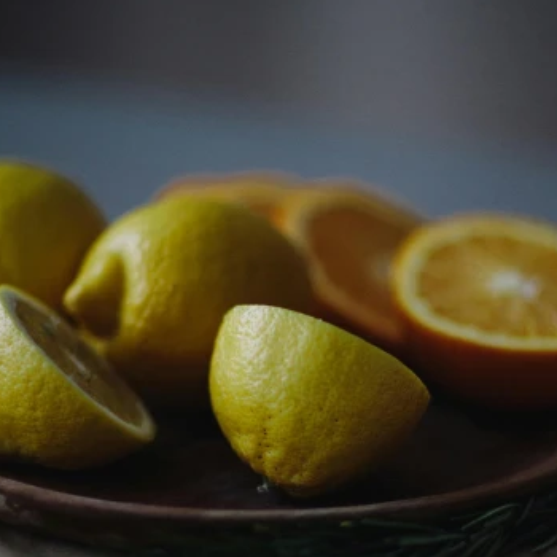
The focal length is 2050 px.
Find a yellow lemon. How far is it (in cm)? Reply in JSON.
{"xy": [180, 290], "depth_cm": 59.8}
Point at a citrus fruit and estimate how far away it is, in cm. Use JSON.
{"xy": [514, 307], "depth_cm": 64.6}
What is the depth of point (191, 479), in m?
0.580
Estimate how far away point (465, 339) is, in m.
0.621
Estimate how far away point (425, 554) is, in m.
0.550
